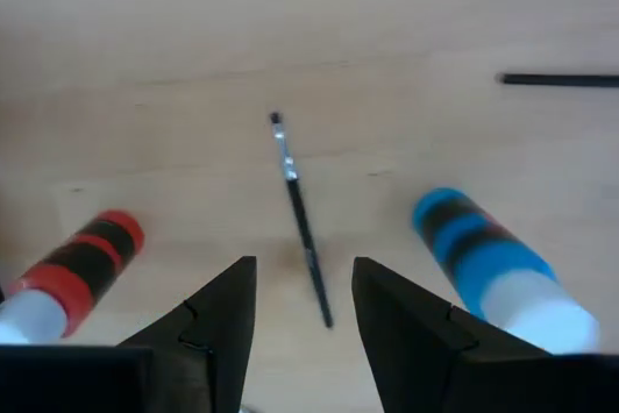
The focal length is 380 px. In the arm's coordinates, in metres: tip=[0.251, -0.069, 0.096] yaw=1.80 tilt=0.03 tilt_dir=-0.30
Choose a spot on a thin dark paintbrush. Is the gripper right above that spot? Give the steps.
Thin dark paintbrush: at (300, 227)
Spot straight below the gripper: (290, 171)
Gap right in the picture ≈ 0.006 m
Gap up in the picture ≈ -0.033 m
Picture right, in the arm's axes = (cos(yaw), sin(yaw)) = (cos(1.80), sin(1.80)) = (-0.227, 0.974)
Picture up, in the arm's axes = (-sin(yaw), cos(yaw)) = (-0.974, -0.227)
Move = gap right × picture right + gap up × picture up = 0.006 × (-0.227, 0.974) + (-0.033) × (-0.974, -0.227) = (0.031, 0.013) m
New position = tip + move = (0.251, -0.069) + (0.031, 0.013) = (0.282, -0.056) m
Distance to move = √(0.031² + 0.013²) = 0.034 m
Lined up (within 0.02 m)? 0.034 ≥ 0.02, so no
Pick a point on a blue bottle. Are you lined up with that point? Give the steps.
Blue bottle: at (486, 262)
Spot straight below the gripper: (290, 171)
Gap right in the picture ≈ 0.073 m
Gap up in the picture ≈ -0.015 m
Picture right, in the arm's axes = (cos(yaw), sin(yaw)) = (cos(1.80), sin(1.80)) = (-0.227, 0.974)
Picture up, in the arm's axes = (-sin(yaw), cos(yaw)) = (-0.974, -0.227)
Move = gap right × picture right + gap up × picture up = 0.073 × (-0.227, 0.974) + (-0.015) × (-0.974, -0.227) = (-0.002, 0.075) m
New position = tip + move = (0.251, -0.069) + (-0.002, 0.075) = (0.249, 0.006) m
Distance to move = √((-0.002)² + 0.075²) = 0.075 m
Lined up (within 0.02 m)? 0.075 ≥ 0.02, so no
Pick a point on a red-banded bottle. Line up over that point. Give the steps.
Red-banded bottle: at (68, 285)
Spot straight below the gripper: (290, 171)
Gap right in the picture ≈ -0.099 m
Gap up in the picture ≈ -0.032 m
Picture right, in the arm's axes = (cos(yaw), sin(yaw)) = (cos(1.80), sin(1.80)) = (-0.227, 0.974)
Picture up, in the arm's axes = (-sin(yaw), cos(yaw)) = (-0.974, -0.227)
Move = gap right × picture right + gap up × picture up = -0.099 × (-0.227, 0.974) + (-0.032) × (-0.974, -0.227) = (0.054, -0.089) m
New position = tip + move = (0.251, -0.069) + (0.054, -0.089) = (0.305, -0.158) m
Distance to move = √(0.054² + (-0.089)²) = 0.104 m
Lined up already (within 0.02 m)? 0.104 ≥ 0.02, so no
